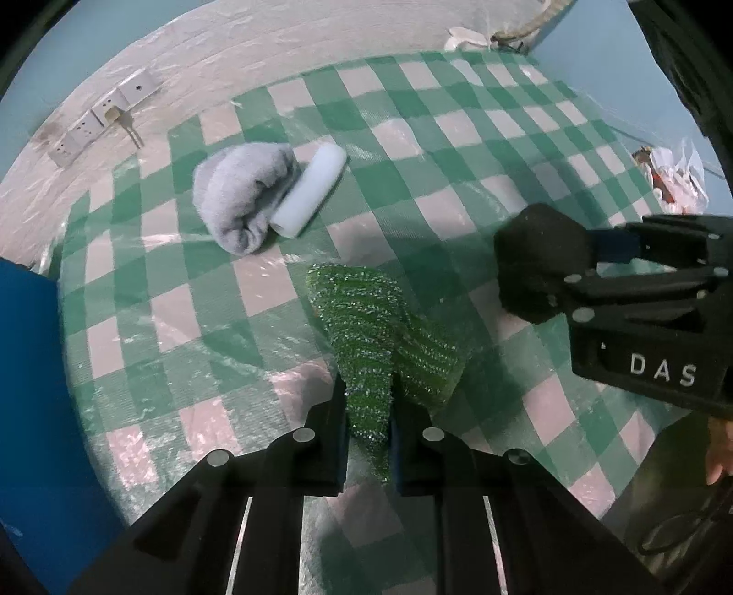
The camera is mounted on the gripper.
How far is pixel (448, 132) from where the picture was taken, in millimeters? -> It's about 180 millimeters away.
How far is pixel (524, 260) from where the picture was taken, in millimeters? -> It's about 109 millimeters away.
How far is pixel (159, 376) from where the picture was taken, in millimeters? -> It's about 124 millimeters away.
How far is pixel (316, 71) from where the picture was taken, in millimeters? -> It's about 167 millimeters away.
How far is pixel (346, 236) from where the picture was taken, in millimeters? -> It's about 158 millimeters away.
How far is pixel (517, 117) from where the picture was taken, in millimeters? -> It's about 191 millimeters away.
